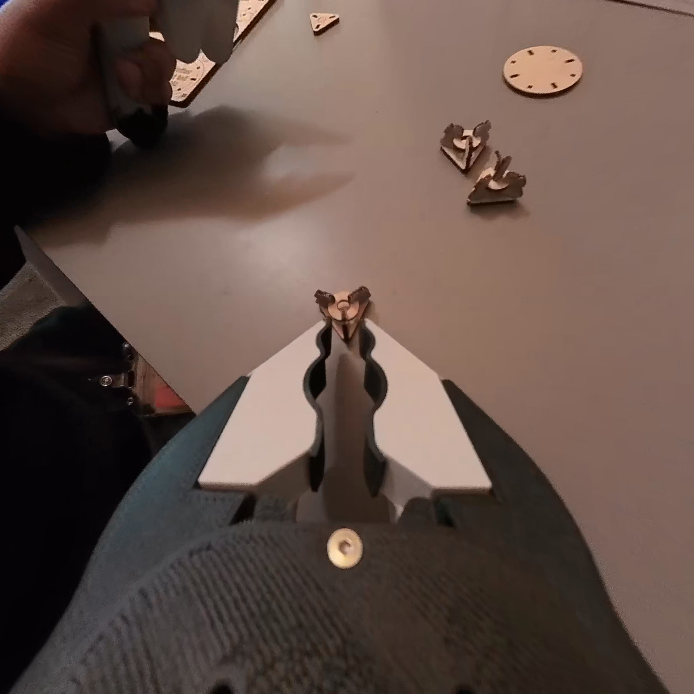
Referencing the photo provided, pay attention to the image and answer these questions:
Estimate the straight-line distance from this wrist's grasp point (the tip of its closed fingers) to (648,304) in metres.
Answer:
0.158

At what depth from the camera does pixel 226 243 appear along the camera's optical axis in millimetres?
201

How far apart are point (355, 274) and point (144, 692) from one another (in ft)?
0.564

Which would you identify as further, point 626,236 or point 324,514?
point 626,236

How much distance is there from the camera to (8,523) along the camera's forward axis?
0.460 ft

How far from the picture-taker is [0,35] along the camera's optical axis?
167mm

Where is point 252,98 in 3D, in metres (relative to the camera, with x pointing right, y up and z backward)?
(-0.081, 0.213, -0.250)

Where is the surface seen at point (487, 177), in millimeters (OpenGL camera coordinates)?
(83, 100, -172)

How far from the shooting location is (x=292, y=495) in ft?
0.235

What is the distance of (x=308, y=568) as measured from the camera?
47 mm

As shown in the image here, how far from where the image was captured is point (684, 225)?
6.48 inches

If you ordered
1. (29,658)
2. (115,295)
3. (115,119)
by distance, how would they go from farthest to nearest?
(115,119) > (115,295) > (29,658)

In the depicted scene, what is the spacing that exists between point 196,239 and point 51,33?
0.424ft

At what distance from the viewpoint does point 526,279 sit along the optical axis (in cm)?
16.6

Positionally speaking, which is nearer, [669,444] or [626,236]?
[669,444]

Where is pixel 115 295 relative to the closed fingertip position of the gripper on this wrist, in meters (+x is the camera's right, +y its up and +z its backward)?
(-0.157, 0.021, -0.045)

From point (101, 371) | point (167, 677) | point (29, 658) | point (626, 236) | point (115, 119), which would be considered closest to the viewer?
point (167, 677)

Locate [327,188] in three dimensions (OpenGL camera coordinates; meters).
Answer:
(-0.014, 0.113, -0.207)

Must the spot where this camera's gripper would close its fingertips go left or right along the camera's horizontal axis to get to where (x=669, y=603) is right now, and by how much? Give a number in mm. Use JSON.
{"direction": "right", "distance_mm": 126}

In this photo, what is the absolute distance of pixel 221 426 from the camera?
0.252ft

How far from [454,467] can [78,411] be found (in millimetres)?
267

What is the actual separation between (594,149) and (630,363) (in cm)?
14.5

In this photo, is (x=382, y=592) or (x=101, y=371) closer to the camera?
(x=382, y=592)

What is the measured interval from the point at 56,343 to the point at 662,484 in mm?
458

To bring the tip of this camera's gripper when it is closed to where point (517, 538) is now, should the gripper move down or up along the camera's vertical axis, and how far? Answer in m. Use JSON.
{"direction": "down", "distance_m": 0.050}

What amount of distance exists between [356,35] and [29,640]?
0.458m

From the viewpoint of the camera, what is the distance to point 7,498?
0.146m
